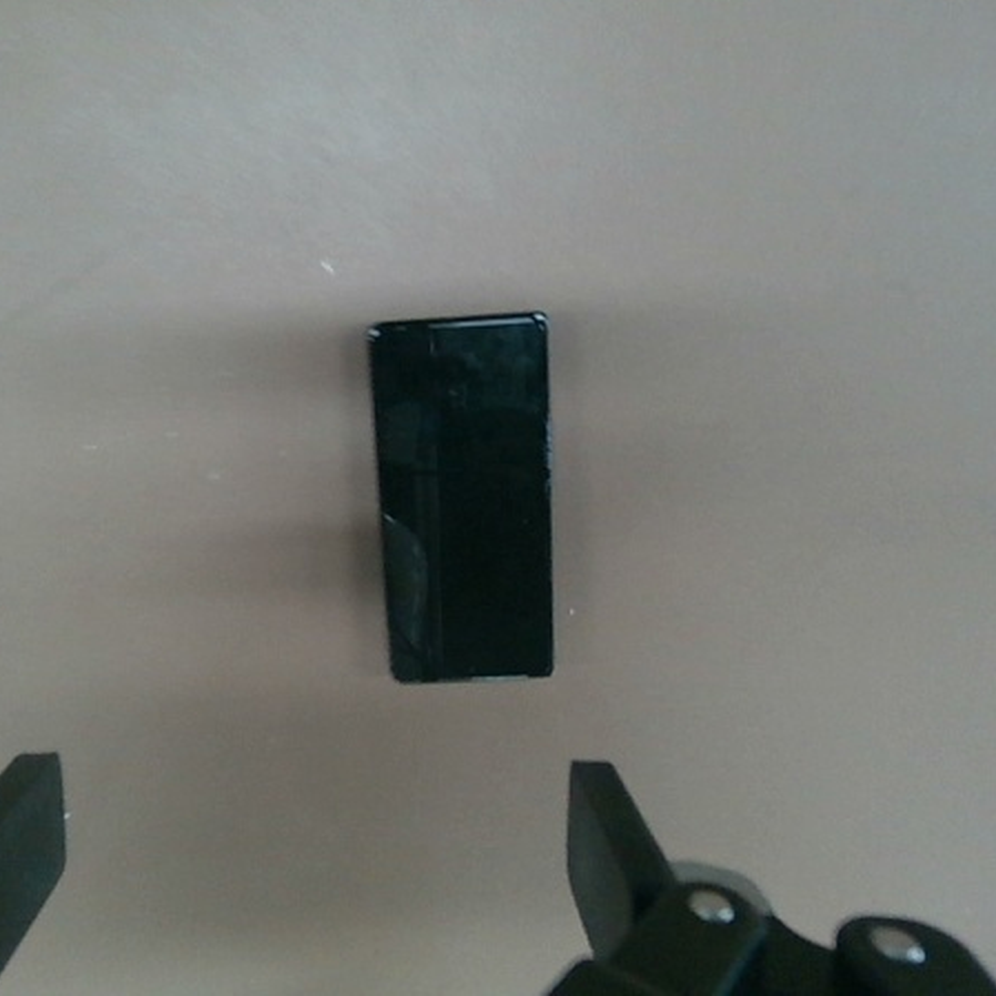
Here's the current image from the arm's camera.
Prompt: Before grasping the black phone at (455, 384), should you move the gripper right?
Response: Yes.

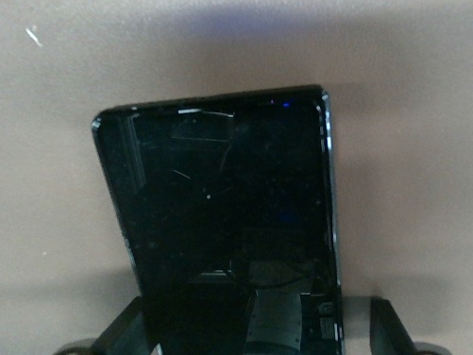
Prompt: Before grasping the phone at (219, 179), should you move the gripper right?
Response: No.

